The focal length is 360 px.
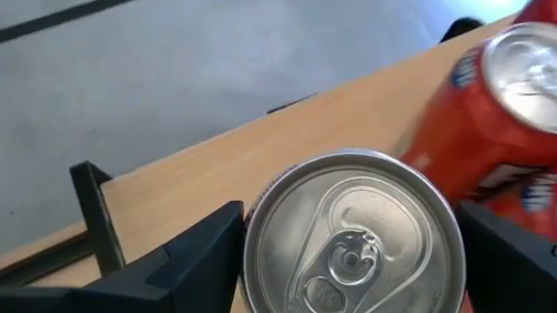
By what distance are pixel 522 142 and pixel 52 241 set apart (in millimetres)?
398

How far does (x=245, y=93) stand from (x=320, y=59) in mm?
334

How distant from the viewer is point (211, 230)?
8.5 centimetres

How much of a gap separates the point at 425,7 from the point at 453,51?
1.48m

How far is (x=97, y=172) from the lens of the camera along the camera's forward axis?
230mm

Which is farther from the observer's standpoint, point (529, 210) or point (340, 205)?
point (529, 210)

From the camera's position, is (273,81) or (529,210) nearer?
(529,210)

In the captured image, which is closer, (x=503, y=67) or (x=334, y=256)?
(x=334, y=256)

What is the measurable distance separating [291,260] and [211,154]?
16.8cm

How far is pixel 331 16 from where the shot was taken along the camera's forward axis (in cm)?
151.1

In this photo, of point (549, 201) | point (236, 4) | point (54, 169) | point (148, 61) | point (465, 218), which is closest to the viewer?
point (465, 218)

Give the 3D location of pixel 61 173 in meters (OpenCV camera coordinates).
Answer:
(-0.713, 0.057, 1.232)

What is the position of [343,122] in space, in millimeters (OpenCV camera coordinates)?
(48, -25, 262)

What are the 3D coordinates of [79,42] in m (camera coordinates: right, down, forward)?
(-0.764, -0.439, 1.429)

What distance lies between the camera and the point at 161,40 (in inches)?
56.68

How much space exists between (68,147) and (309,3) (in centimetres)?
108.4

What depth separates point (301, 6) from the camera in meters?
1.52

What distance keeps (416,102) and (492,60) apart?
12.9 cm

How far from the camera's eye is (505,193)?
0.15 metres

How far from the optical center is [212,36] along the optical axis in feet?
4.76

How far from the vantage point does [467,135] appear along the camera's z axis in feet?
0.50

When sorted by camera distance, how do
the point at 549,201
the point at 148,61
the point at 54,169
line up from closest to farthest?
the point at 549,201 → the point at 54,169 → the point at 148,61

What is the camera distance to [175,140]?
1.27 meters
